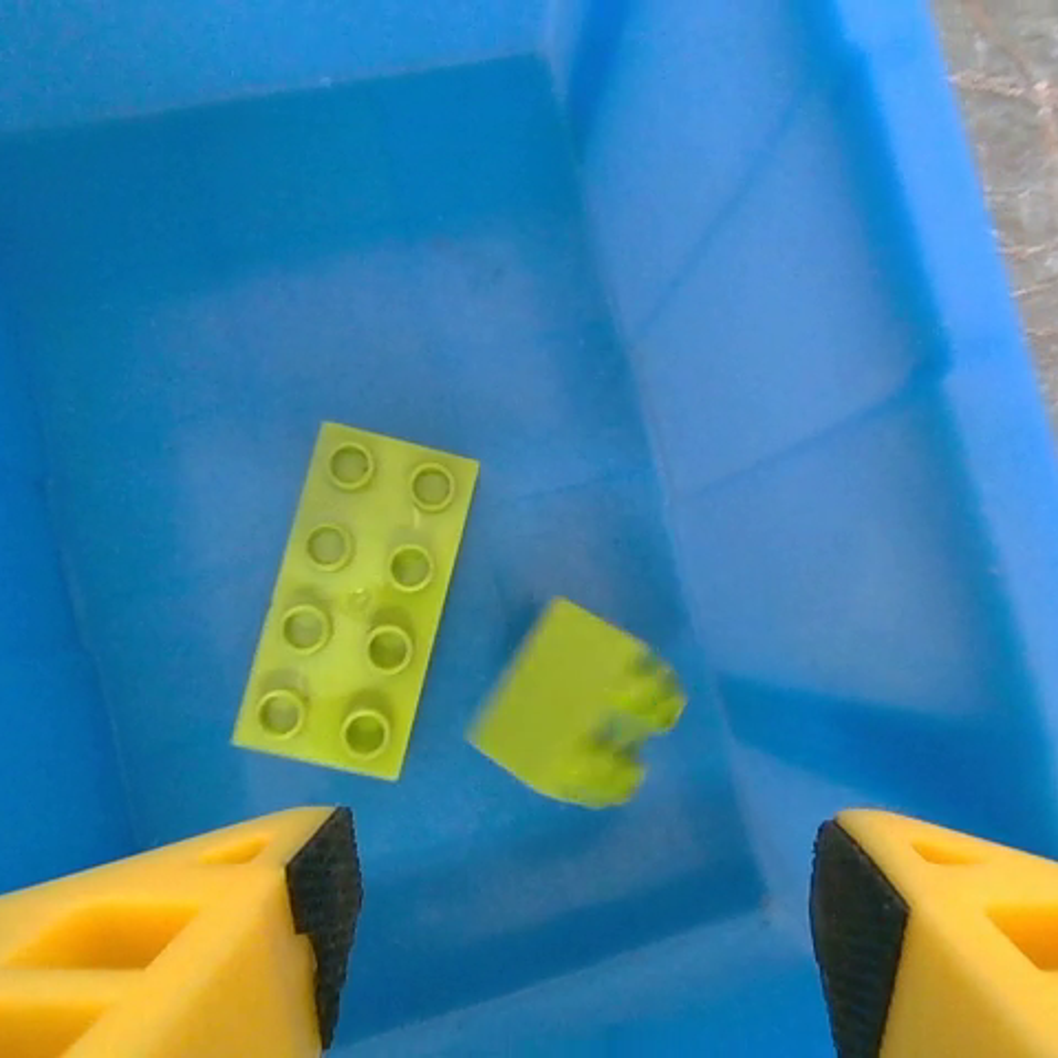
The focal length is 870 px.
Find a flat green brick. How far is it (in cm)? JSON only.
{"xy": [355, 596], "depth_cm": 16.7}
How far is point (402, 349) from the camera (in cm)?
19.1
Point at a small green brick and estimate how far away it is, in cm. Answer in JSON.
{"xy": [576, 702], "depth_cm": 16.7}
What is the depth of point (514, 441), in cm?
19.3
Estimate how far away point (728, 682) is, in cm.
18.2
